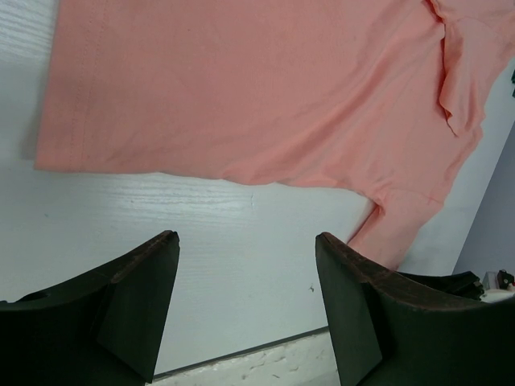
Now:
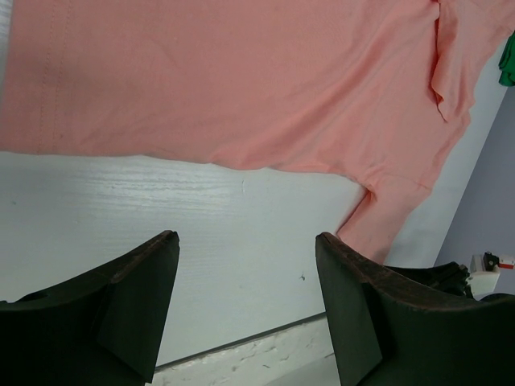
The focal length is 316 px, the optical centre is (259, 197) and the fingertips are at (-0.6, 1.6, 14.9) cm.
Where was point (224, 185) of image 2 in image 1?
[234, 199]
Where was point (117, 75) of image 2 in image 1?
[137, 102]
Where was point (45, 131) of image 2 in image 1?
[75, 152]
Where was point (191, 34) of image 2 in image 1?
[204, 63]
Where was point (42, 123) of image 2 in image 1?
[72, 146]
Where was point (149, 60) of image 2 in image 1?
[166, 88]
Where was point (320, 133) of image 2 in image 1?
[327, 149]
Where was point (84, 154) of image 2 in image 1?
[107, 172]
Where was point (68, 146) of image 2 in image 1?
[94, 165]
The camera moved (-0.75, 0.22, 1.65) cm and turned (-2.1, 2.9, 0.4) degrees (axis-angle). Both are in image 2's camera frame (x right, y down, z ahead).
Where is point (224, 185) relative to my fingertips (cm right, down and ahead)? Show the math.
In image 1: (234, 199)
Lens distortion: small
With the camera's turn undone = (234, 199) rotated by (2.1, -2.9, -0.4) degrees = (218, 188)
Shift in x = 218 - 224 = -6 px, too small to triangulate
Estimated depth: about 27.5 cm
Right of the camera = (x - centre x) * depth / focal length = (224 - 259) * 27.5 / 316 = -3.0 cm
Down from the camera = (y - centre y) * depth / focal length = (185 - 197) * 27.5 / 316 = -1.0 cm
Offset = (right, down, depth) - fingertips = (-3.0, -1.0, 27.5) - (-0.6, 1.6, 14.9) = (-2.4, -2.6, 12.6) cm
If I closed now, would that point be between the fingertips? no
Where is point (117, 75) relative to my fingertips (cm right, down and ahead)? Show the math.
In image 1: (137, 102)
Lens distortion: small
With the camera's turn undone = (137, 102) rotated by (2.1, -2.9, -0.4) degrees = (116, 88)
Shift in y = 88 - 75 = 13 px
Pixels from centre = 88 - 197 = -109 px
Depth = (focal length * move down - pixels from centre * move ahead) / shift = (316 * 0.22 - (-109) * 1.65) / 13 = (69.52 - (-179.85)) / 13 = 249.37 / 13 = 19.2 cm
Right of the camera: about -8.8 cm
Down from the camera: about -7.5 cm
Offset = (right, down, depth) - fingertips = (-8.8, -7.5, 19.2) - (-0.6, 1.6, 14.9) = (-8.2, -9.1, 4.3) cm
If I closed now, would that point be between the fingertips? no
